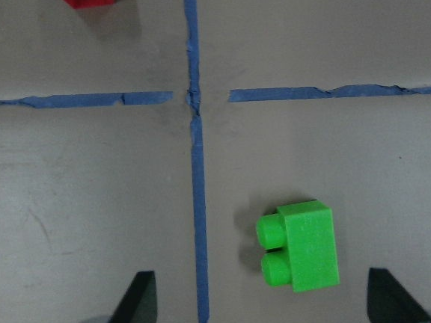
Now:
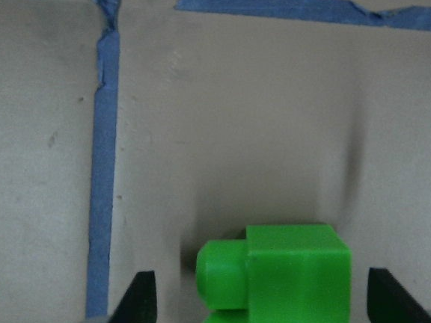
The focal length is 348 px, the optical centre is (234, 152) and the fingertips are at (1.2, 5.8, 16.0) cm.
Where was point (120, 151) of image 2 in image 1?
[206, 177]
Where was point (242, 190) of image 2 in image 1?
[271, 188]
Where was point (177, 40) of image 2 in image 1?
[231, 117]
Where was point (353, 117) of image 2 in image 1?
[323, 144]
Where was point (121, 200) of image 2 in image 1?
[209, 203]
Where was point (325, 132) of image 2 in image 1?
[309, 153]
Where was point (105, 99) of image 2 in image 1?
[196, 151]
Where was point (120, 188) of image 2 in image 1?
[208, 196]
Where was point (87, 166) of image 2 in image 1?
[190, 187]
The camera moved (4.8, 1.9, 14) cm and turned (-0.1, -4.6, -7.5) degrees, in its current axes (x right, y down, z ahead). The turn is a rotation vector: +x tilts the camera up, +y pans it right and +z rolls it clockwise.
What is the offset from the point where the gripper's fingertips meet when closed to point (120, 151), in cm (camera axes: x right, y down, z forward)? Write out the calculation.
Match in image 1: (206, 177)
Lens distortion: small
Corrected for the turn = (206, 177) rotated by (0.1, 4.6, 7.5) degrees = (231, 174)
Parallax in x = 231 - 120 = 111 px
Pixels from centre = 231 - 234 = -3 px
Depth = (focal length * move right - pixels from centre * move ahead) / parallax = (348 * 4.8 - (-3) * 14) / 111 = (1670.4 - (-42)) / 111 = 1712.4 / 111 = 15.4 cm
Right of the camera = (x - centre x) * depth / focal length = (120 - 234) * 15.4 / 348 = -5.0 cm
Down from the camera = (y - centre y) * depth / focal length = (151 - 152) * 15.4 / 348 = 0.0 cm
From the fingertips = (right, down, depth) - fingertips = (-5.0, 0.0, 15.4) - (1.2, 5.8, 16.0) = (-6.2, -5.8, -0.6) cm
Would closing now pinch that exact spot? no
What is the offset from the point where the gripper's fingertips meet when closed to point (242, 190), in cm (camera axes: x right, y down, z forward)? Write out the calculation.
Match in image 1: (271, 188)
Lens distortion: small
Corrected for the turn = (271, 188) rotated by (0.1, 4.6, 7.5) degrees = (294, 194)
Parallax in x = 294 - 242 = 52 px
Pixels from centre = 294 - 234 = 60 px
Depth = (focal length * move right - pixels from centre * move ahead) / parallax = (348 * 4.8 - 60 * 14) / 52 = (1670.4 - 840) / 52 = 830.4 / 52 = 16.0 cm
Right of the camera = (x - centre x) * depth / focal length = (242 - 234) * 16.0 / 348 = 0.4 cm
Down from the camera = (y - centre y) * depth / focal length = (190 - 152) * 16.0 / 348 = 1.7 cm
From the fingertips = (right, down, depth) - fingertips = (0.4, 1.7, 16.0) - (1.2, 5.8, 16.0) = (-0.8, -4.1, 0.0) cm
Would closing now pinch that exact spot? no
